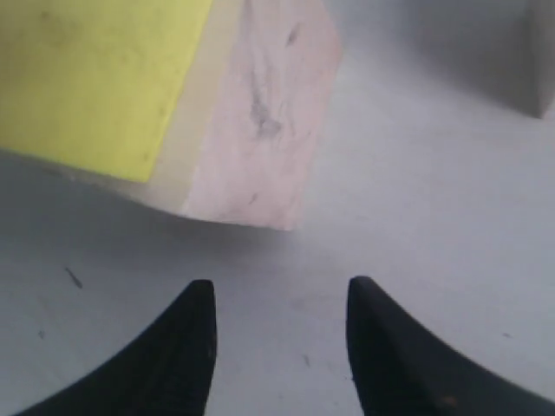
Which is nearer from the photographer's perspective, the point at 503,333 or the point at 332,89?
the point at 503,333

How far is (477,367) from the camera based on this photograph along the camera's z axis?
7.4 cm

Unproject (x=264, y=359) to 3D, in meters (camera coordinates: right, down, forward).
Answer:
(-0.004, 0.064, 0.164)

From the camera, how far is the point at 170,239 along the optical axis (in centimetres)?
18.7

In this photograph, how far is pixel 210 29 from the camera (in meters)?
0.090

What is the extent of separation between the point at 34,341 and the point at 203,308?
0.151m

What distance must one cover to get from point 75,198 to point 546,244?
0.197 m

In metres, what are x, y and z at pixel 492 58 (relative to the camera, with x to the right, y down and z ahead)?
(0.075, -0.046, 0.150)

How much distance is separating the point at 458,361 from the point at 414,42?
0.122 m

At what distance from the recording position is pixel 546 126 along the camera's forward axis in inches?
5.56

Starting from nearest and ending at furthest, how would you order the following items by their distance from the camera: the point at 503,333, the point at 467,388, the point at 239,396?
1. the point at 467,388
2. the point at 503,333
3. the point at 239,396

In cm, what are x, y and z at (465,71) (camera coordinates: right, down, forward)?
(6.7, -4.2, 15.3)

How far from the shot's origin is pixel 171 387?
7.6 centimetres

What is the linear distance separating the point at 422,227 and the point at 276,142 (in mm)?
63

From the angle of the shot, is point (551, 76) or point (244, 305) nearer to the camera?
point (551, 76)

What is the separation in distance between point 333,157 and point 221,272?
6.5cm

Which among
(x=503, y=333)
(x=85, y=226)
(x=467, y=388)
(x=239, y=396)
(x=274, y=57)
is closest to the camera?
(x=467, y=388)

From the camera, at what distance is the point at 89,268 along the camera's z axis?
20.0 cm

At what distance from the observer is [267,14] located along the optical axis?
9.9 centimetres

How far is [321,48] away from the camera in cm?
14.1

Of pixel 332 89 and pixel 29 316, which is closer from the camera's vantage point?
pixel 332 89

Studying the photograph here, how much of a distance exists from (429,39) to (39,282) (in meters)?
0.206

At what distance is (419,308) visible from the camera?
5.78 inches
